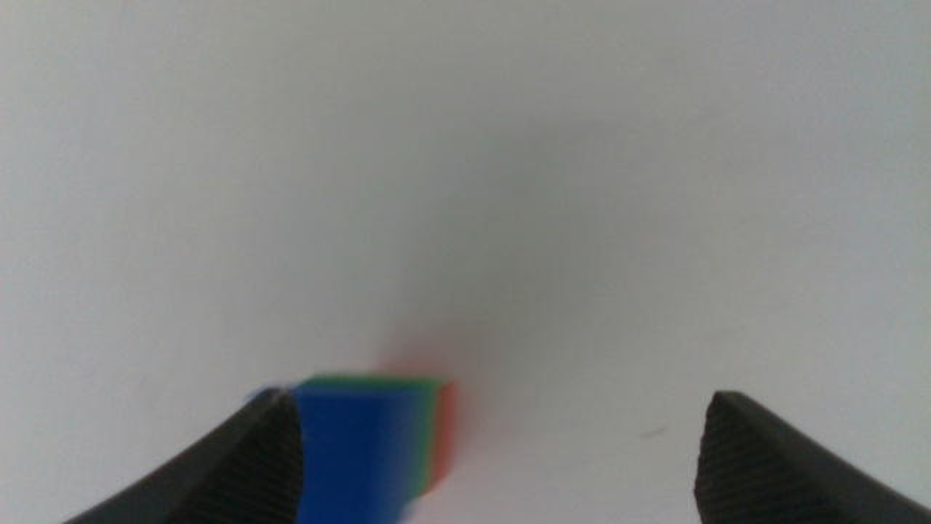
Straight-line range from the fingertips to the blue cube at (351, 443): 13 centimetres.
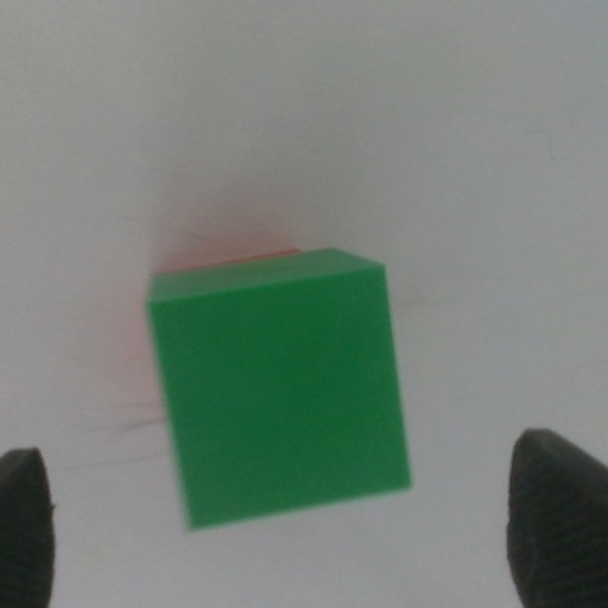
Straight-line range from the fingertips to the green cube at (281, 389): 4 centimetres.
